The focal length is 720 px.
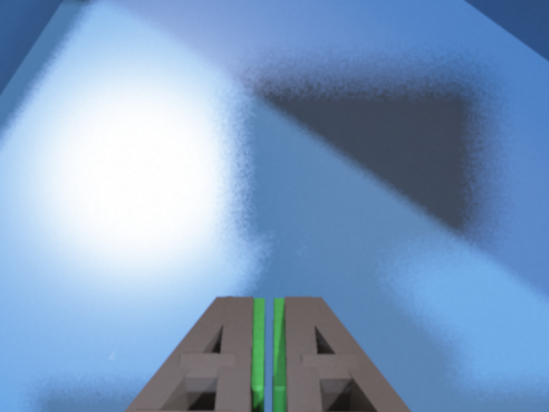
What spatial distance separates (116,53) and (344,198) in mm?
63

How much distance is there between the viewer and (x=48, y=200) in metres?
0.167

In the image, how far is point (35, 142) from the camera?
0.167m

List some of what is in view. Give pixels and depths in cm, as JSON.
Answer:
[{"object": "bin", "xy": [267, 160], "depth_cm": 17.0}]

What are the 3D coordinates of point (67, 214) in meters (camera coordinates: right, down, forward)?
(-0.049, 0.002, 0.168)

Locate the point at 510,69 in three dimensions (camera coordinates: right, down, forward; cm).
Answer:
(5.6, -3.2, 17.2)

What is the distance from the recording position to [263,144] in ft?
0.556

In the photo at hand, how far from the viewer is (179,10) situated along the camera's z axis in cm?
16.7

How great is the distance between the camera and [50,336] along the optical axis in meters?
0.169

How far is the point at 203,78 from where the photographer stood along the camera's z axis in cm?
16.8

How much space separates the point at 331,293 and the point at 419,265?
2.2cm

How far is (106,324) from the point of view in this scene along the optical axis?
6.67 inches

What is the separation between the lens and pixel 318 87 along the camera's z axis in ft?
0.556

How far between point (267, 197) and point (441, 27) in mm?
57
